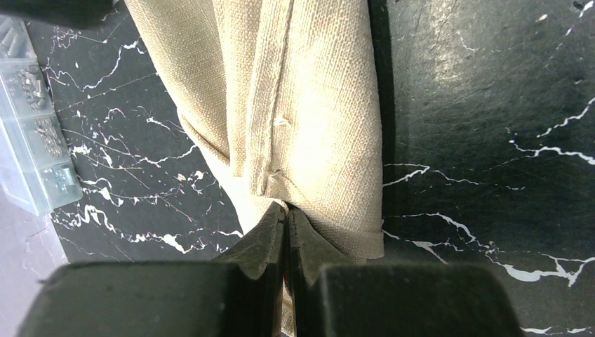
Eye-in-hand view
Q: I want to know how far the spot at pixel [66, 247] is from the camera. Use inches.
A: 18
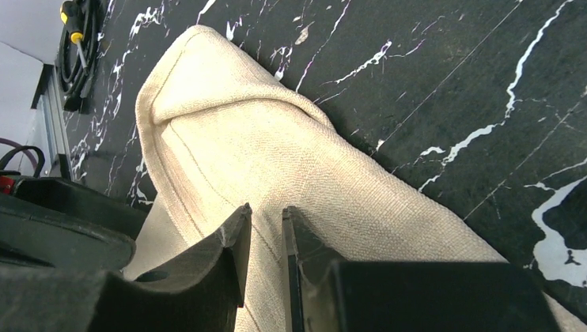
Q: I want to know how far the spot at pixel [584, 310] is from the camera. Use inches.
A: 3
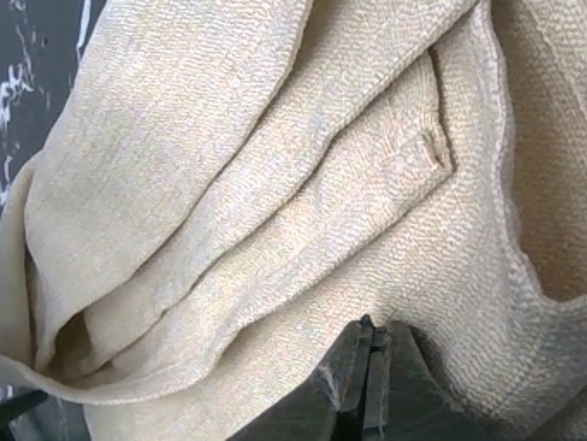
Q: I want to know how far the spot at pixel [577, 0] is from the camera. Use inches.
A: 4
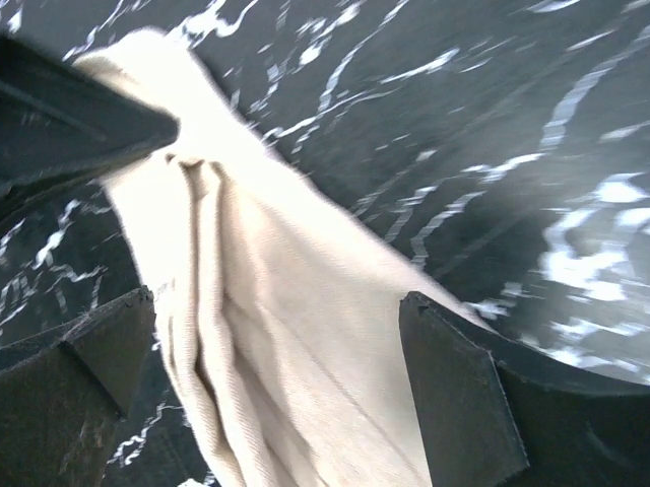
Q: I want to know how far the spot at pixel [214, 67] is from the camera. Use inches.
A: 8
